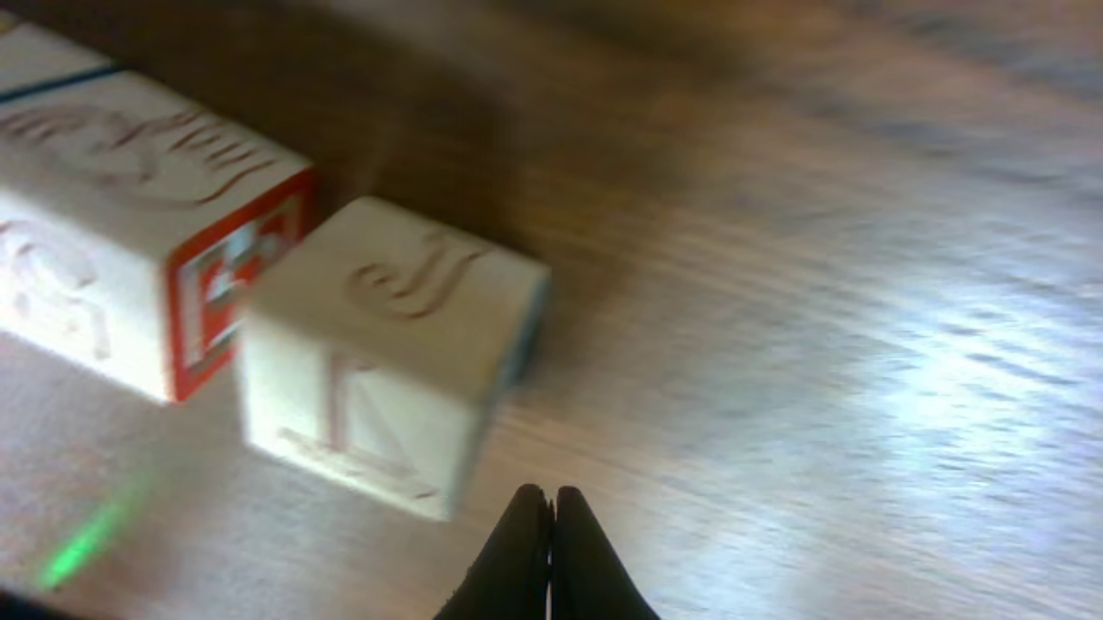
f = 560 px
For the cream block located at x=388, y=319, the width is 0.03 m.
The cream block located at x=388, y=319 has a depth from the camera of 0.07 m.
